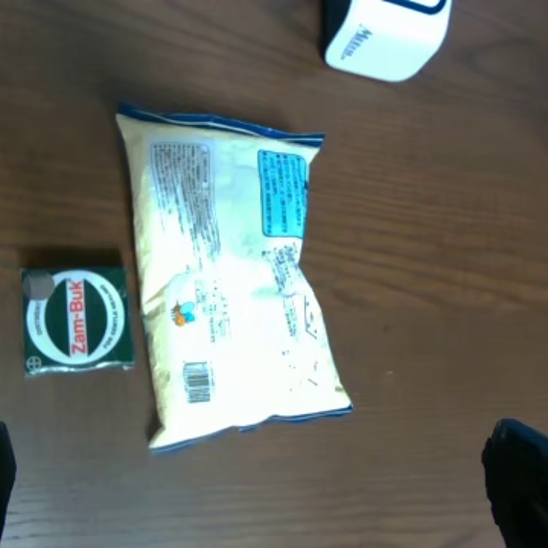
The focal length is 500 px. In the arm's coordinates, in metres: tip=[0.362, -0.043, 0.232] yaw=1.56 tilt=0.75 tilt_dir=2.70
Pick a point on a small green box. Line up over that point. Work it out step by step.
Small green box: at (76, 297)
Where the gripper would land: (106, 399)
Error right in the image ~ -0.024 m
Error up in the image ~ 0.061 m
Image right, in the arm's axes = (cos(yaw), sin(yaw)) = (cos(1.56), sin(1.56)) = (0.011, 1.000)
Image up, in the arm's axes = (-sin(yaw), cos(yaw)) = (-1.000, 0.011)
Move = error right * image right + error up * image up = -0.024 * (0.011, 1.000) + 0.061 * (-1.000, 0.011) = (-0.061, -0.023) m
Goal = tip + move = (0.362, -0.043) + (-0.061, -0.023) = (0.301, -0.066) m
Distance to move = sqrt((-0.061)**2 + (-0.023)**2) = 0.065 m
Lined up before moving (within 0.02 m)? 0.065 >= 0.02, so no
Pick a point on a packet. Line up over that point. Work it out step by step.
Packet: at (242, 363)
Where the gripper would land: (106, 399)
Error right in the image ~ 0.075 m
Error up in the image ~ 0.023 m
Image right, in the arm's axes = (cos(yaw), sin(yaw)) = (cos(1.56), sin(1.56)) = (0.011, 1.000)
Image up, in the arm's axes = (-sin(yaw), cos(yaw)) = (-1.000, 0.011)
Move = error right * image right + error up * image up = 0.075 * (0.011, 1.000) + 0.023 * (-1.000, 0.011) = (-0.022, 0.075) m
Goal = tip + move = (0.362, -0.043) + (-0.022, 0.075) = (0.340, 0.032) m
Distance to move = sqrt((-0.022)**2 + 0.075**2) = 0.078 m
Lined up before moving (within 0.02 m)? 0.078 >= 0.02, so no
